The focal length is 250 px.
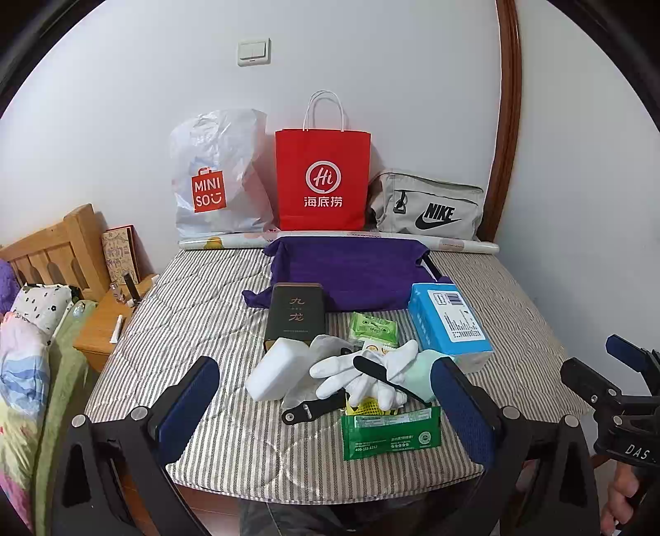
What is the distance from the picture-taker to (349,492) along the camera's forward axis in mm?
208

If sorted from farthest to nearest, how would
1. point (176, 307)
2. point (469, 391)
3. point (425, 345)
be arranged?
1. point (176, 307)
2. point (425, 345)
3. point (469, 391)

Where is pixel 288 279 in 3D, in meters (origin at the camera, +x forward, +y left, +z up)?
(0.489, 0.073, 0.014)

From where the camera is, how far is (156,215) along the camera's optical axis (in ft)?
2.247

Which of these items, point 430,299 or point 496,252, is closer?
point 430,299

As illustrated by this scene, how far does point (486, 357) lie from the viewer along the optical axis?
30.6 cm

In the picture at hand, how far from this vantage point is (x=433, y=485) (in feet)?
0.682

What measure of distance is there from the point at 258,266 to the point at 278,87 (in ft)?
1.599

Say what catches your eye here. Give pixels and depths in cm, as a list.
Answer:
- dark box (295,313): 33.9 cm
- purple cloth tray (351,272): 52.4 cm
- mattress (173,313): 41.1 cm
- white foam block (279,373): 26.0 cm
- dark flat stick (371,367): 28.2 cm
- green wipes pack (390,431): 25.4 cm

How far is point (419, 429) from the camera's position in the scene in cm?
25.8

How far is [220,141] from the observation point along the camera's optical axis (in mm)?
472

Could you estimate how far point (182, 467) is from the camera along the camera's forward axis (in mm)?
205

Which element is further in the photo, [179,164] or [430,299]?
[179,164]

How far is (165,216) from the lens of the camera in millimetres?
693

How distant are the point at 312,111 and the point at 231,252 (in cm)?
43.5

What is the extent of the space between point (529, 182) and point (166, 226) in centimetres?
119.4

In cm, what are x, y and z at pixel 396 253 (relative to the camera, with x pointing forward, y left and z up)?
(57.7, -16.5, 7.7)

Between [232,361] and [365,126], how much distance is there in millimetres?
664
